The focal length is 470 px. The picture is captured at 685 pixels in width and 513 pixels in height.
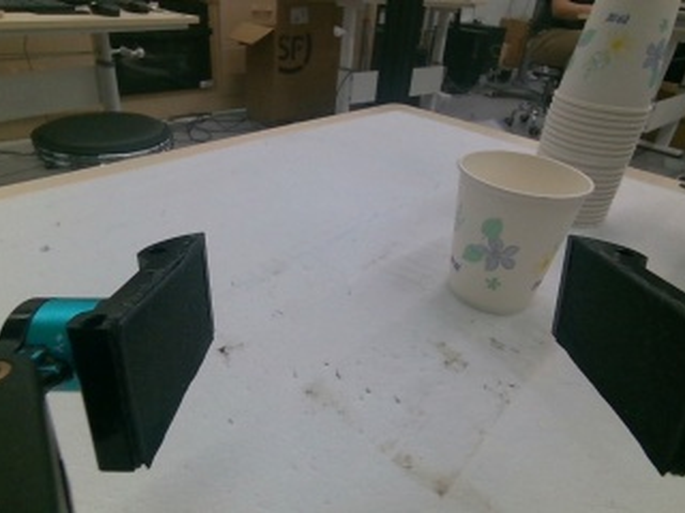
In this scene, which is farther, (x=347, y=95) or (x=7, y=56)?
(x=347, y=95)

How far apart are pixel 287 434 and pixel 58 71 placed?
193.3 cm

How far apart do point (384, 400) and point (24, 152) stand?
2289mm

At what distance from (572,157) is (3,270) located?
0.408 meters

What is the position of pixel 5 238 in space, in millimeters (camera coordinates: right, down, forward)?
(-223, -12, 305)

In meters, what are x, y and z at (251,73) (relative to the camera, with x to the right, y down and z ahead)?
(-0.504, -1.013, 2.566)

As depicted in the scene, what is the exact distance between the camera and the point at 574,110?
0.359 m

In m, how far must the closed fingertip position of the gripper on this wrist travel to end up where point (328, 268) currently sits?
0.194

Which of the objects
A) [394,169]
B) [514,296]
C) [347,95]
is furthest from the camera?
[347,95]

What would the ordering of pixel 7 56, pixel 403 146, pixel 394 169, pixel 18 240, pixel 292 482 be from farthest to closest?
pixel 7 56 → pixel 403 146 → pixel 394 169 → pixel 18 240 → pixel 292 482

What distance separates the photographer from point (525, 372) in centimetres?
23.8

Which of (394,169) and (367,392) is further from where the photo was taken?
(394,169)

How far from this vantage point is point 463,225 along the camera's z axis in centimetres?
26.9

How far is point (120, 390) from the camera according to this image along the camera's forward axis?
0.226ft

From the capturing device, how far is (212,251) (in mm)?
313

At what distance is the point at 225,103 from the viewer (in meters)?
2.764

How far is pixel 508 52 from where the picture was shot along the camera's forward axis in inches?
139.83

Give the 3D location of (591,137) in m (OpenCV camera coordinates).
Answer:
(0.193, -0.092, 0.358)

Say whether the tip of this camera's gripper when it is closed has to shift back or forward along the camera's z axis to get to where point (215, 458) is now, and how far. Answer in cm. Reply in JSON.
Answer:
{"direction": "forward", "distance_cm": 6.9}

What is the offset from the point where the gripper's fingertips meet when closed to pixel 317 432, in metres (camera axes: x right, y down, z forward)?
(-0.020, 0.067, 0.083)

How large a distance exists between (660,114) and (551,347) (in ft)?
8.697

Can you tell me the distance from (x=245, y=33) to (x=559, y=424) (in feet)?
8.750

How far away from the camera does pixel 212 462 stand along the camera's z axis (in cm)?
18.0

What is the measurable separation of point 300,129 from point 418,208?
0.785 feet

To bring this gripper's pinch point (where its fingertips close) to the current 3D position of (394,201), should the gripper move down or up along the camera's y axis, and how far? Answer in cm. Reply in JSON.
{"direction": "up", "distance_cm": 5.5}

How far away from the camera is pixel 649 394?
7.8cm

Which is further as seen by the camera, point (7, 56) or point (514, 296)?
point (7, 56)
